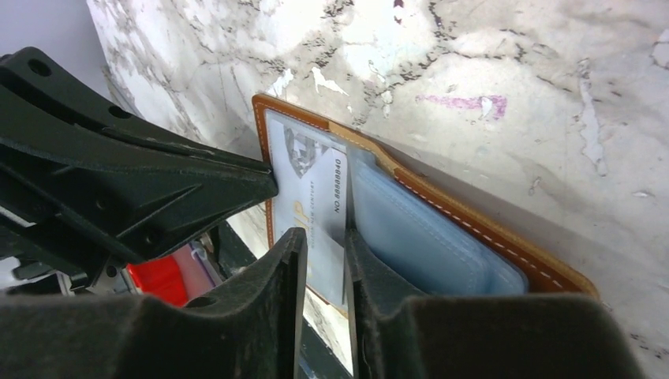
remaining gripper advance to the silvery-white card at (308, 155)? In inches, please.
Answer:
approximately 1.0 inches
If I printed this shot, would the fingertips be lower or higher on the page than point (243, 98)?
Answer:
lower
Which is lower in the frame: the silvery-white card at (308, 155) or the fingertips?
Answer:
the fingertips
